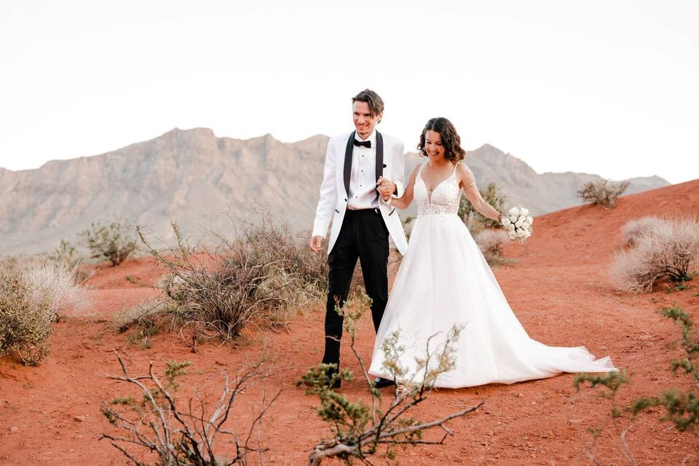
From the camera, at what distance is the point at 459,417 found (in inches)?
149

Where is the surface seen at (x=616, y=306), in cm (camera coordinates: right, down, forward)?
(362, 100, 781)

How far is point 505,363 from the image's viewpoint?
4453 mm

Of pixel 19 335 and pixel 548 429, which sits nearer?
pixel 548 429

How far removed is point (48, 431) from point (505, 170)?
51.3m

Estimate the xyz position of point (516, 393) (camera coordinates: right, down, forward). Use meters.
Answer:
(1.23, 1.18, 4.24)

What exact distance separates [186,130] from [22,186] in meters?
13.4

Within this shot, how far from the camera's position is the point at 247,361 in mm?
5387

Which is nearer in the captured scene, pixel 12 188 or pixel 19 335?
pixel 19 335

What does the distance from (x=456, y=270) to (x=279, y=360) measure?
6.66ft

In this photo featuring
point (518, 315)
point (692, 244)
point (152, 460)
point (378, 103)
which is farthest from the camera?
point (692, 244)

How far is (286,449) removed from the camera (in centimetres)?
325

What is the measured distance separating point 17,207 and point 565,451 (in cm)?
4813

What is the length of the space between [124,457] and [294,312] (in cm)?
383

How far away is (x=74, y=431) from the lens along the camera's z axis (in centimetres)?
381

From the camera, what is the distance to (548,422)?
3.55m

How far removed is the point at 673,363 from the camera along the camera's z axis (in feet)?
8.50

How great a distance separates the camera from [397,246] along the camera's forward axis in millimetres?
4672

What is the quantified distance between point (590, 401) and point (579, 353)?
3.75 feet

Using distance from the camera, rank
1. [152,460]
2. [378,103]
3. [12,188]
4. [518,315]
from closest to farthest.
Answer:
[152,460] < [378,103] < [518,315] < [12,188]

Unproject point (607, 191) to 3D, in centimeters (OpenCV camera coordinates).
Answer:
(928, -151, 2073)

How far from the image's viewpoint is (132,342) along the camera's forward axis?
5914 millimetres

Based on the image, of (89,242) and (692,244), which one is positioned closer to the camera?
(692,244)
